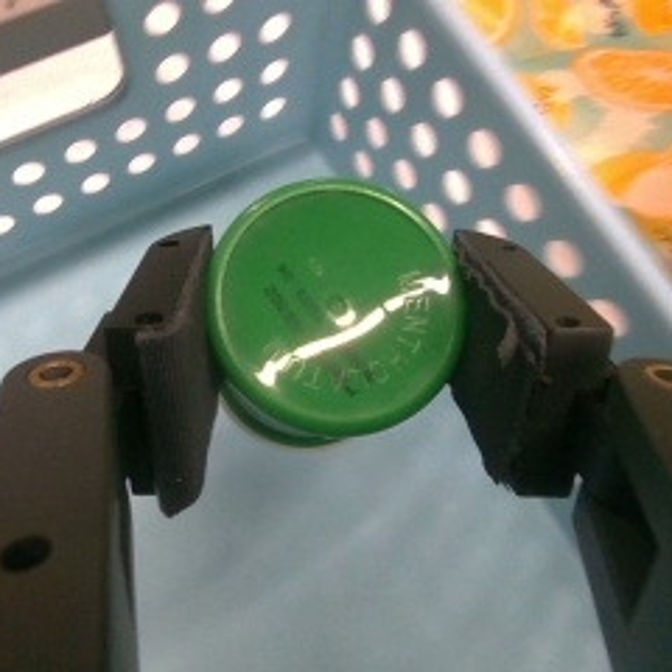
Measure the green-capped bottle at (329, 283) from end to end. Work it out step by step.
Physical size ≈ 3.7 cm
Opposite edges: (311, 180), (357, 436)
Size in pixels = √((357 - 311)² + (436 - 180)²) = 260 px
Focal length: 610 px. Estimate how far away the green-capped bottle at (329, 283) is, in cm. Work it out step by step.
Distance = focal length · physical size / size in pixels = 610 · 3.7 / 260 = 8.7 cm
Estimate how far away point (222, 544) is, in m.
0.170
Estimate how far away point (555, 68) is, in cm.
22.0
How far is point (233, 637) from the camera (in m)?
0.164
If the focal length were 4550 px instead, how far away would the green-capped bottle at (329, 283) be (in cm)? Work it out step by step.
Distance = focal length · physical size / size in pixels = 4550 · 3.7 / 260 = 64.8 cm
